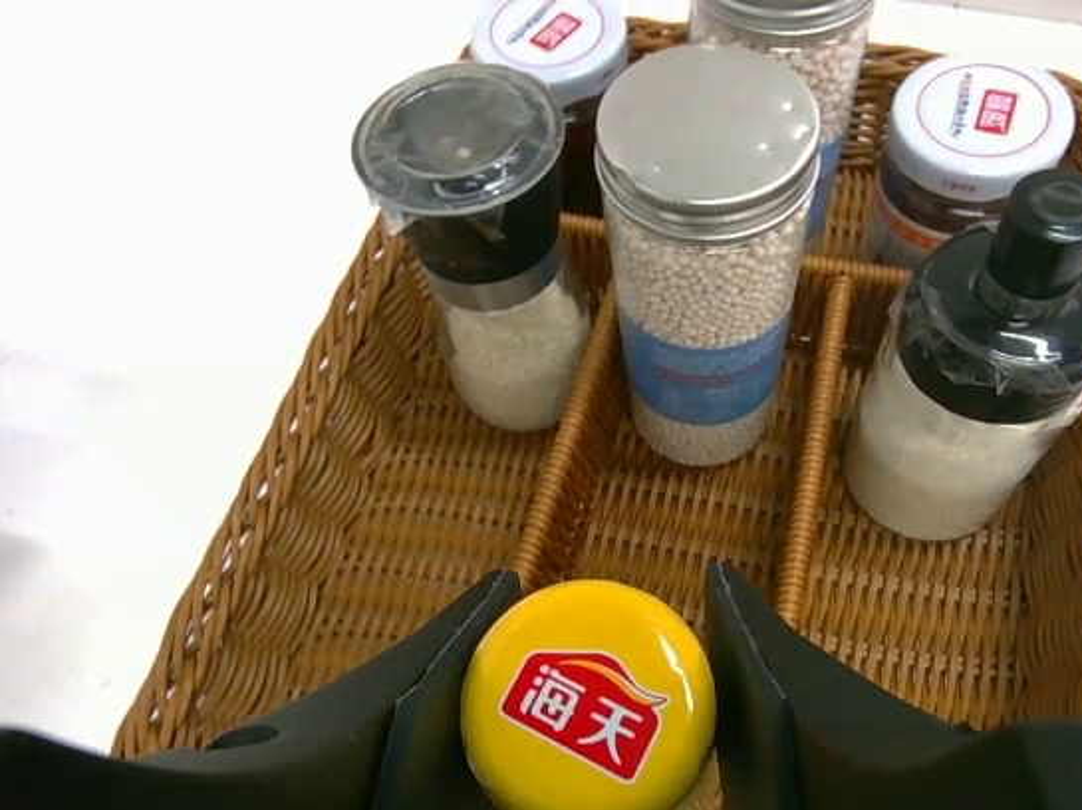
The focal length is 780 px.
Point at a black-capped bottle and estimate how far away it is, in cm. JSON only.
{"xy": [1003, 332], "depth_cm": 20.8}
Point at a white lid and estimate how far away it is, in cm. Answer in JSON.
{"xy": [973, 128], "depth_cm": 26.7}
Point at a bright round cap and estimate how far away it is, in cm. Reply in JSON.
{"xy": [588, 689], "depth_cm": 9.6}
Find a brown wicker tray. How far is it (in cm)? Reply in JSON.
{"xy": [382, 497], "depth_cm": 32.2}
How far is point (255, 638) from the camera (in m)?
0.270
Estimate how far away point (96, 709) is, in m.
0.299
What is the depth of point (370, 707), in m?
0.082
